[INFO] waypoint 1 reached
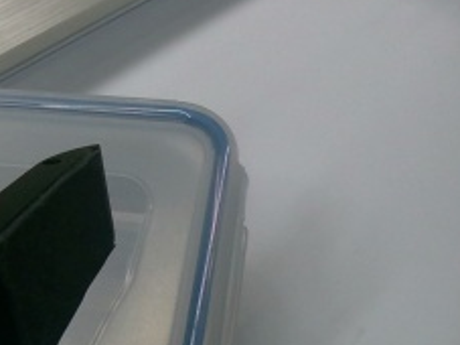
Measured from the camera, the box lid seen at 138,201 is twenty centimetres away.
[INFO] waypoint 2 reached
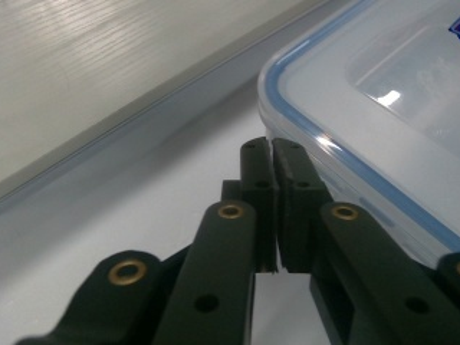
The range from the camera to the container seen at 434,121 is seventeen centimetres.
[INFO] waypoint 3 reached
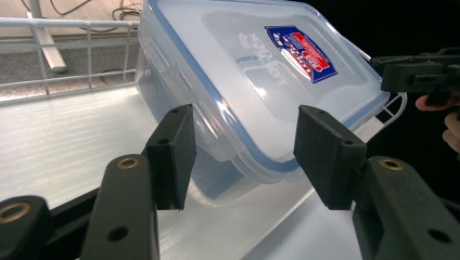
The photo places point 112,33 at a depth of one hundred fifty-seven centimetres.
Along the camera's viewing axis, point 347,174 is eight centimetres out.
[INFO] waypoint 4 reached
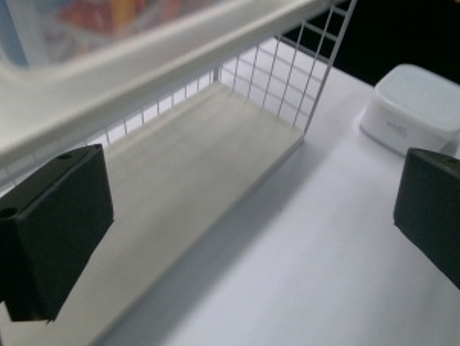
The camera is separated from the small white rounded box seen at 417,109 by forty-one centimetres.
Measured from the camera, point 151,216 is thirty-two centimetres away.
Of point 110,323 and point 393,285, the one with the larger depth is point 393,285.
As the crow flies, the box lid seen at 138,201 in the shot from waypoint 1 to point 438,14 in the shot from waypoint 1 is twenty-one centimetres.
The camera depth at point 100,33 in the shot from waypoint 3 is one hundred fifty-one centimetres.
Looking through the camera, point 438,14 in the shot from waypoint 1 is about twenty-six centimetres away.
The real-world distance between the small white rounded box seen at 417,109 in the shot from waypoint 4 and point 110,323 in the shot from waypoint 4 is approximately forty-one centimetres.
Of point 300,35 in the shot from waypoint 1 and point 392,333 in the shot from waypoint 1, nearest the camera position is point 392,333 in the shot from waypoint 1.
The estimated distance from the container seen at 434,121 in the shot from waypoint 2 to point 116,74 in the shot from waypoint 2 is nineteen centimetres.
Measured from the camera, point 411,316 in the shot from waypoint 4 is thirty centimetres away.
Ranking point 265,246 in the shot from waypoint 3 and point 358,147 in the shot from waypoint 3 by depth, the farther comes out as point 265,246 in the shot from waypoint 3.
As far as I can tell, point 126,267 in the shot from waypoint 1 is eighteen centimetres from the camera.
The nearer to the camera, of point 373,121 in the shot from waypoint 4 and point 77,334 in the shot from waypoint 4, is point 77,334 in the shot from waypoint 4.
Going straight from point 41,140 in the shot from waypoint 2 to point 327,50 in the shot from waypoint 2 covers seventeen centimetres.
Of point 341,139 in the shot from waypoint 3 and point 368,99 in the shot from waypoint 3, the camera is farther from point 368,99 in the shot from waypoint 3.
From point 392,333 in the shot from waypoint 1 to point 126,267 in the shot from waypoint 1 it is eleven centimetres.
